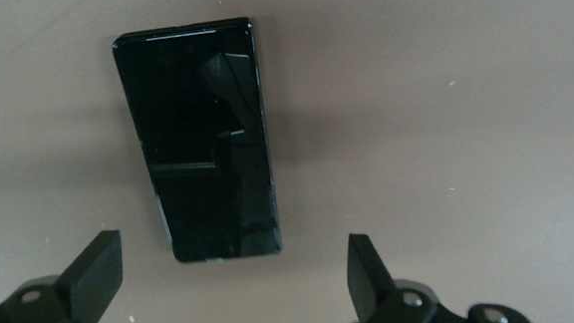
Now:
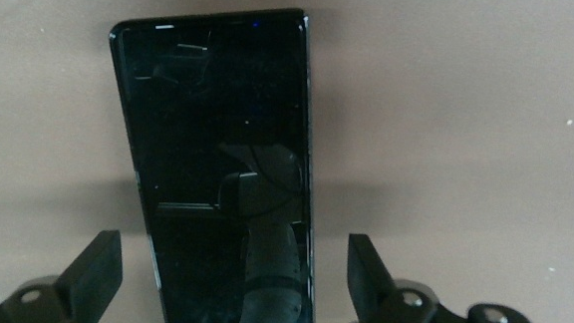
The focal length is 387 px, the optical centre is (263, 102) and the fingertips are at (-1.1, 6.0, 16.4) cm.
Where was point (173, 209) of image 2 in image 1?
[172, 170]
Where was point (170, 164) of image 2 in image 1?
[166, 133]
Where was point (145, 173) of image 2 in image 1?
[147, 141]
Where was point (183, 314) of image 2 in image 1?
[186, 244]
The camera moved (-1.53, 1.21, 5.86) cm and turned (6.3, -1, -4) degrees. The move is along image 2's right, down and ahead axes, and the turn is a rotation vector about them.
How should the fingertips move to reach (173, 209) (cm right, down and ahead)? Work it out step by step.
Same point in image 1: (172, 170)
Lens distortion: small
Corrected for the turn = (172, 170) rotated by (-6.3, 1, 4) degrees = (171, 208)
Parallax in x = 171 - 173 = -2 px, too small to triangulate
Depth ≈ 15.5 cm
Right of the camera = (x - centre x) · depth / focal length = (173 - 263) · 15.5 / 387 = -3.6 cm
Down from the camera = (y - centre y) · depth / focal length = (209 - 102) · 15.5 / 387 = 4.3 cm
From the fingertips = (right, down, depth) - fingertips = (-3.6, 4.3, 15.5) - (-1.1, 6.0, 16.4) = (-2.5, -1.7, -0.9) cm
Between the fingers? maybe
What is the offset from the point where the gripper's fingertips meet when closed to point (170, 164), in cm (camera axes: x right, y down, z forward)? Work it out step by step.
Same point in image 1: (166, 133)
Lens distortion: small
Corrected for the turn = (166, 133) rotated by (-6.3, 1, 4) degrees = (168, 169)
Parallax in y = 169 - 164 = 5 px, too small to triangulate
Depth ≈ 14.7 cm
Right of the camera = (x - centre x) · depth / focal length = (170 - 263) · 14.7 / 387 = -3.5 cm
Down from the camera = (y - centre y) · depth / focal length = (164 - 102) · 14.7 / 387 = 2.4 cm
From the fingertips = (right, down, depth) - fingertips = (-3.5, 2.4, 14.7) - (-1.1, 6.0, 16.4) = (-2.4, -3.6, -1.7) cm
Between the fingers? no
